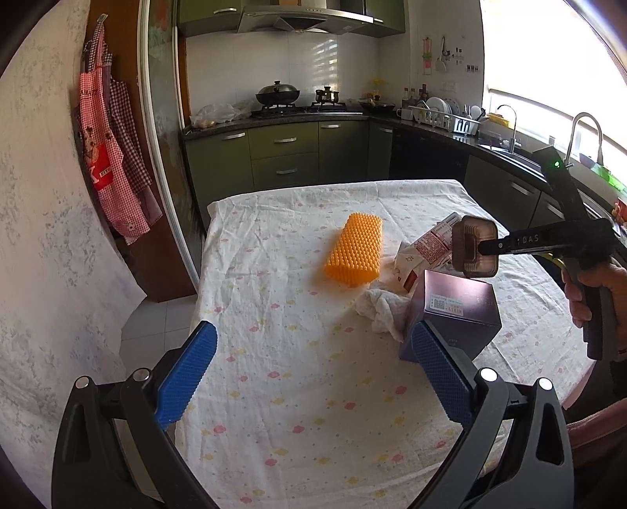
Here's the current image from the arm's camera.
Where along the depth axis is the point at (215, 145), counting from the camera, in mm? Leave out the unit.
1283
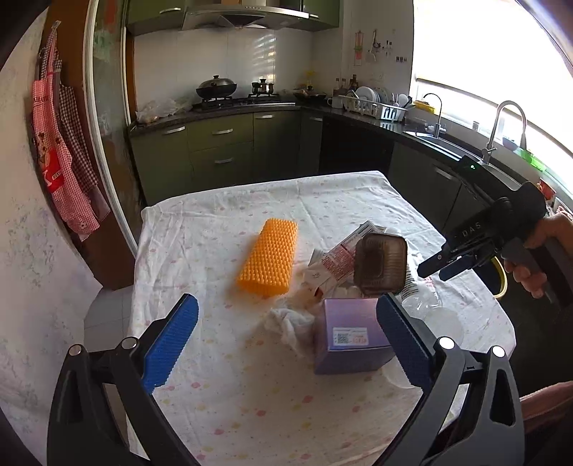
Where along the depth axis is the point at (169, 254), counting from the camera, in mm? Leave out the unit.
335
